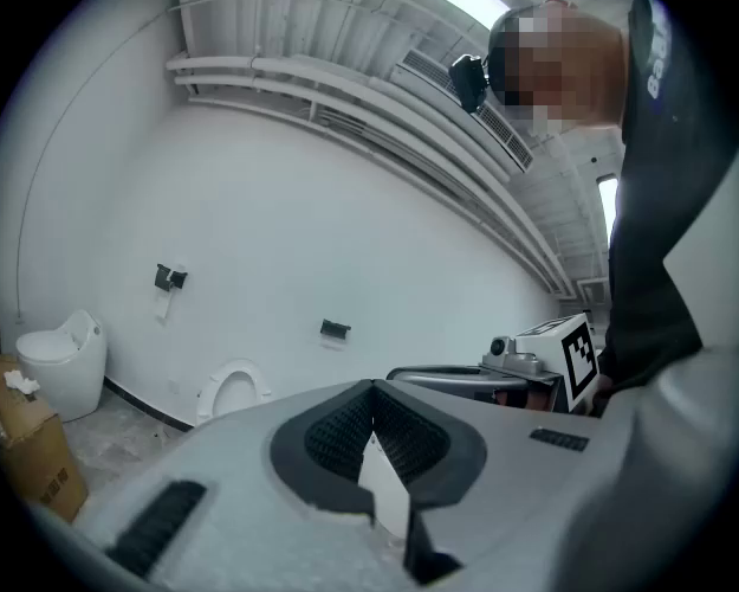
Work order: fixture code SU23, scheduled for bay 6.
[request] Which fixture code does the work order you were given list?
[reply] The work order lists fixture code SU23.
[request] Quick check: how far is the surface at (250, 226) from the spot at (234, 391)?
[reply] 97.4 cm
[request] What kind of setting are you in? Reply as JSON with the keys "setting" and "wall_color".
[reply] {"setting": "indoor room with toilets", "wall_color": "white"}
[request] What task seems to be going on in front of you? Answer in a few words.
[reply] Unclear, possibly a bathroom-related task
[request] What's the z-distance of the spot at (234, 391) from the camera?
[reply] 67.0 cm
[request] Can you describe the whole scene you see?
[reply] A white-walled room has two white toilets, with dark holders with white paper mounted on the wall and pipes and vents along the ceiling. A cardboard box is at the left. On the right, a person in dark clothing with a head-mounted device is beside a gripper-like device carrying a small camera and a black-and-white marker.
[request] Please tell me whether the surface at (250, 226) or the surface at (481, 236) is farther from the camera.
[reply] The surface at (481, 236)
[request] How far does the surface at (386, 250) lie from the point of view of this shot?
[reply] 135.4 cm
